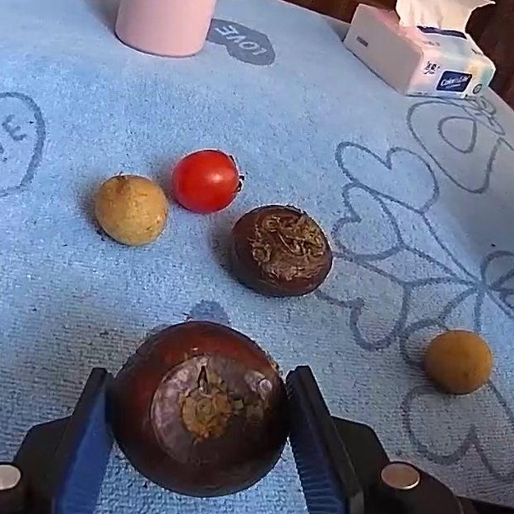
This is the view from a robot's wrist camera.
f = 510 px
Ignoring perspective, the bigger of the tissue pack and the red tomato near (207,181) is the tissue pack.
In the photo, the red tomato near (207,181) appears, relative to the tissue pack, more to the left.
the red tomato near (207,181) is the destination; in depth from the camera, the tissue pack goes closer
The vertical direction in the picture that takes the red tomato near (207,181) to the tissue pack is up.
